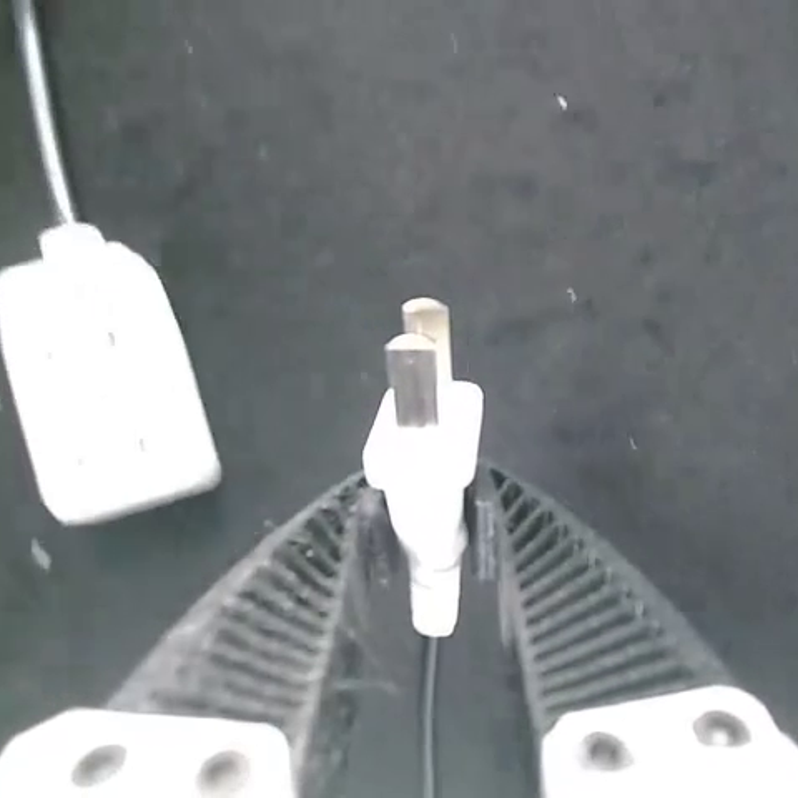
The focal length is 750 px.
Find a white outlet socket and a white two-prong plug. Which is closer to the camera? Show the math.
White outlet socket: at (103, 391), depth ≈ 15.0 cm
White two-prong plug: at (424, 439), depth ≈ 11.3 cm
Compare the depths: 11.3 < 15.0
Closer: white two-prong plug
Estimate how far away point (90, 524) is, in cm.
16.5
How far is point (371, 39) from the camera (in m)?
0.180
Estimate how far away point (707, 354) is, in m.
0.182
